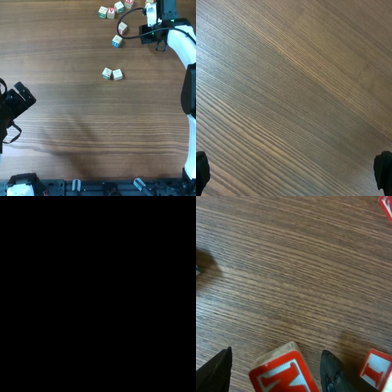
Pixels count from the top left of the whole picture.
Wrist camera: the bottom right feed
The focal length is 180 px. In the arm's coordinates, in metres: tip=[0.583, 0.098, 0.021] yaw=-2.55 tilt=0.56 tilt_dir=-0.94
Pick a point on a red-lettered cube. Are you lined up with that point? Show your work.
Red-lettered cube: at (386, 370)
Spot straight below the gripper: (275, 358)
Offset right in the image: about 0.058 m
Offset up in the image: about -0.005 m
Image right, in the arm's axes = (cos(yaw), sin(yaw)) = (cos(-2.55), sin(-2.55)) = (-0.830, -0.558)
Image up, in the arm's axes = (-sin(yaw), cos(yaw)) = (0.558, -0.830)
Move = offset right * image right + offset up * image up = 0.058 * (-0.830, -0.558) + (-0.005) * (0.558, -0.830) = (-0.051, -0.028) m
Goal = tip + move = (0.583, 0.098) + (-0.051, -0.028) = (0.532, 0.070) m
Length of the move = sqrt((-0.051)^2 + (-0.028)^2) = 0.058 m
Lined up (within 0.02 m)? 0.058 >= 0.02, so no
